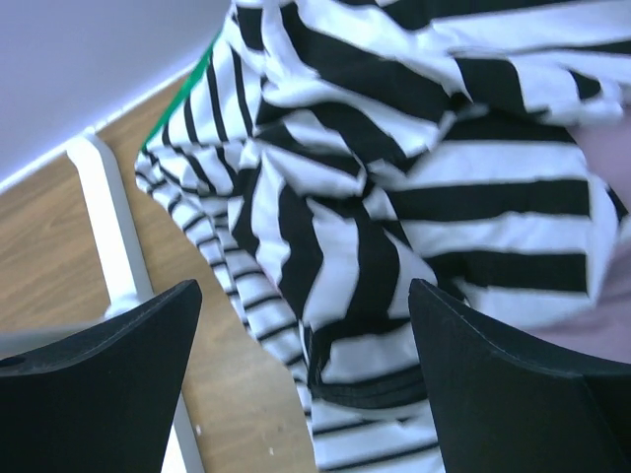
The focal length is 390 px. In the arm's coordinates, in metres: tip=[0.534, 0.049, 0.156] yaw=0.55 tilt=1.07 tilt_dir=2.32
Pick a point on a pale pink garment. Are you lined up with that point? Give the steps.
Pale pink garment: at (598, 332)
Spot straight below the gripper: (332, 291)
Error right in the image ≈ 0.117 m
Error up in the image ≈ -0.021 m
Image right, in the arm's axes = (cos(yaw), sin(yaw)) = (cos(0.55), sin(0.55)) = (0.853, 0.523)
Image up, in the arm's axes = (-sin(yaw), cos(yaw)) = (-0.523, 0.853)
Move = error right × image right + error up × image up = 0.117 × (0.853, 0.523) + (-0.021) × (-0.523, 0.853) = (0.111, 0.043) m
Target = tip + move = (0.534, 0.049) + (0.111, 0.043) = (0.645, 0.092) m
Distance to move = √(0.111² + 0.043²) = 0.119 m
Lined up (within 0.02 m)? 0.119 ≥ 0.02, so no
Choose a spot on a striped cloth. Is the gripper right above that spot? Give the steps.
Striped cloth: at (353, 148)
Spot straight below the gripper: (332, 291)
Error right in the image ≈ 0.016 m
Error up in the image ≈ 0.064 m
Image right, in the arm's axes = (cos(yaw), sin(yaw)) = (cos(0.55), sin(0.55)) = (0.853, 0.523)
Image up, in the arm's axes = (-sin(yaw), cos(yaw)) = (-0.523, 0.853)
Move = error right × image right + error up × image up = 0.016 × (0.853, 0.523) + 0.064 × (-0.523, 0.853) = (-0.020, 0.063) m
Target = tip + move = (0.534, 0.049) + (-0.020, 0.063) = (0.514, 0.112) m
Distance to move = √((-0.020)² + 0.063²) = 0.066 m
Lined up (within 0.02 m)? 0.066 ≥ 0.02, so no
